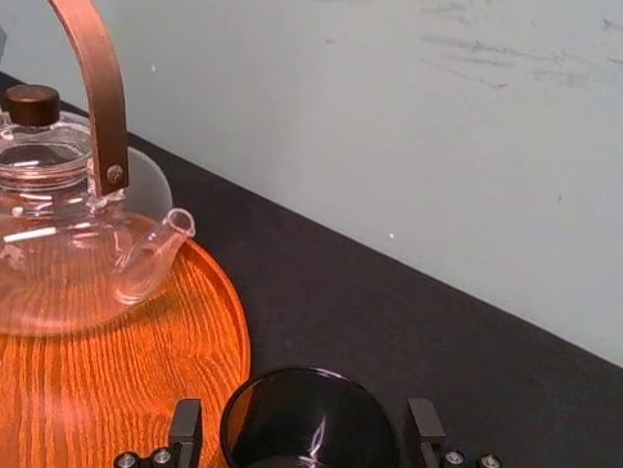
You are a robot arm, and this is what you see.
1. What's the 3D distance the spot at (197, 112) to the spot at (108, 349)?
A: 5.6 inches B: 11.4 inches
B: 11.4 inches
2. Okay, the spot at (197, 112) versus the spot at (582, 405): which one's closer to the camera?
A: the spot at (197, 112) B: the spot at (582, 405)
B: the spot at (582, 405)
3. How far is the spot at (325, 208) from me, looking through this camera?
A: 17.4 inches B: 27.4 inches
A: 17.4 inches
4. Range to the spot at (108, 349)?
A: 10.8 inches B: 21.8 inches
A: 10.8 inches
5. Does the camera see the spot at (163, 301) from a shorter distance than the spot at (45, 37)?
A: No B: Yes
B: Yes
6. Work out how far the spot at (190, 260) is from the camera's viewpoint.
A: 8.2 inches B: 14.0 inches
B: 14.0 inches
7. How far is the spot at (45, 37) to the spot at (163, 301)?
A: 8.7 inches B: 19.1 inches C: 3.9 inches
B: 19.1 inches
